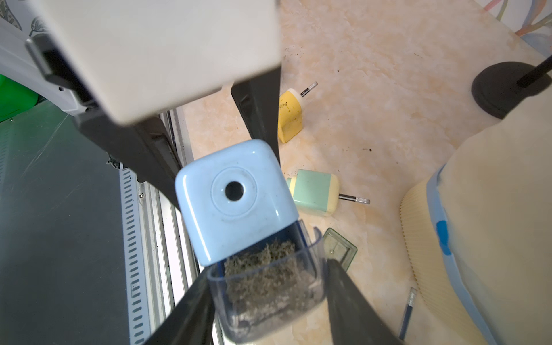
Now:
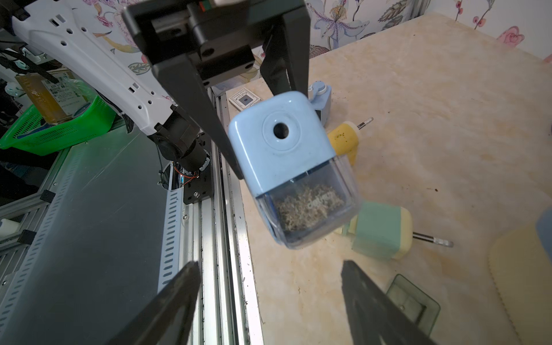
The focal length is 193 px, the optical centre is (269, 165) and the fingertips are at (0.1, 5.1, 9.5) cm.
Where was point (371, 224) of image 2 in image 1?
[305, 191]
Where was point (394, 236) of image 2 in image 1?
[323, 200]
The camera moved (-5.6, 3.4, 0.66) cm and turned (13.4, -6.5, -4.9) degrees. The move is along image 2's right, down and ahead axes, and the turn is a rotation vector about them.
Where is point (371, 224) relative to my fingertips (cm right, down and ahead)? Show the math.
Same point in image 1: (305, 191)
Lens distortion: small
Without the rotation = (305, 191) rotated by (-13.4, 6.5, 4.9) degrees = (327, 245)
Parallax in x = 327 - 371 = -44 px
Pixels from centre = 327 - 269 = 58 px
Depth = (focal length * move right - pixels from centre * move ahead) / parallax = (193 * (-5.6) - 58 * 0.66) / (-44) = (-1080.8 - 38.28) / (-44) = -1119.08 / (-44) = 25.4 cm
Right of the camera ~ 13.5 cm
Down from the camera ~ 7.3 cm
Offset = (right, down, depth) - fingertips = (13.5, 7.3, 25.4) - (0.1, 5.1, 9.5) = (13.4, 2.2, 15.9) cm
Between the fingers? no
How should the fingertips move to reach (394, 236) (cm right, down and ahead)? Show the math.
Same point in image 1: (323, 200)
Lens distortion: small
Without the rotation = (323, 200) rotated by (-13.4, 6.5, 4.9) degrees = (347, 258)
Parallax in x = 347 - 394 = -47 px
Pixels from centre = 347 - 269 = 78 px
Depth = (focal length * move right - pixels from centre * move ahead) / parallax = (193 * (-5.6) - 78 * 0.66) / (-47) = (-1080.8 - 51.48) / (-47) = -1132.28 / (-47) = 24.1 cm
Right of the camera ~ 15.7 cm
Down from the camera ~ 8.2 cm
Offset = (right, down, depth) - fingertips = (15.7, 8.2, 24.1) - (0.1, 5.1, 9.5) = (15.6, 3.1, 14.6) cm
Between the fingers? no
